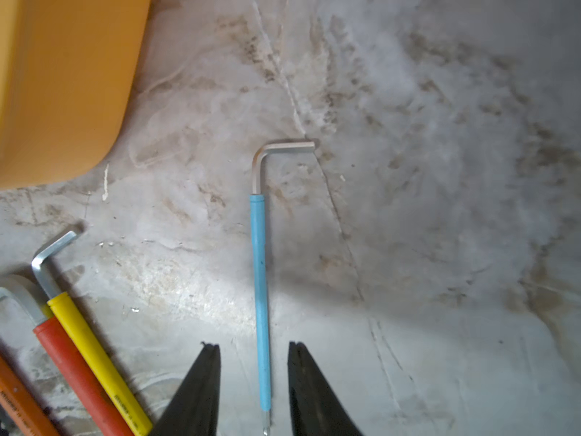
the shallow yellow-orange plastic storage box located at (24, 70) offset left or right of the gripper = Left: 5.7 centimeters.
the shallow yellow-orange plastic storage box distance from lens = 6.0 centimeters.
